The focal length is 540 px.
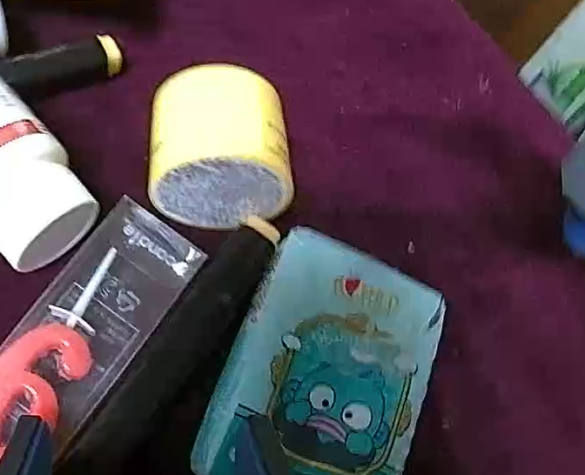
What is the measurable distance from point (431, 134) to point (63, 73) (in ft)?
0.48

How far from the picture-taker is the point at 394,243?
0.19 m

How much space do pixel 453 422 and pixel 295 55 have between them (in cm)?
15.1

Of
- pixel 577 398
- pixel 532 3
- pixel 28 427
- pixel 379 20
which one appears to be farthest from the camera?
pixel 532 3

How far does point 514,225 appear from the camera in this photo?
0.22 m

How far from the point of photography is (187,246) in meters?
0.15

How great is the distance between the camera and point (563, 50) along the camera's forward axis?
0.76 meters

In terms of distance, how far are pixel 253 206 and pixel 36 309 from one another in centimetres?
6.8

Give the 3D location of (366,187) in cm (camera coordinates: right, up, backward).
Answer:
(2.8, 1.8, -19.5)

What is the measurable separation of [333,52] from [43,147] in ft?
0.45

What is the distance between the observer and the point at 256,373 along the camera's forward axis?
13.4 centimetres

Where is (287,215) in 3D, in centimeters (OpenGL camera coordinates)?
(-0.1, 0.7, -17.8)

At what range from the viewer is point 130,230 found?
147 millimetres

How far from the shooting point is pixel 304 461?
0.421ft

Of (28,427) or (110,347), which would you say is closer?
(28,427)

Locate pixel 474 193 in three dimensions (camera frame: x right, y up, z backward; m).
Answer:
(0.077, 0.019, -0.216)

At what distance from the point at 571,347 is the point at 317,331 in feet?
0.44

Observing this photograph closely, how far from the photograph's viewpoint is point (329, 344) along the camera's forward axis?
14.4cm

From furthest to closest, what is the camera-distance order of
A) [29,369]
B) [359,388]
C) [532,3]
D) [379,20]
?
[532,3] > [379,20] > [359,388] > [29,369]

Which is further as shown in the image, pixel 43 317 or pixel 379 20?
pixel 379 20

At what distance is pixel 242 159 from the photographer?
0.14 metres

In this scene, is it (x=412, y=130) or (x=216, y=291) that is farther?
(x=412, y=130)

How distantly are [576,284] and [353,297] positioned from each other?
0.14 metres
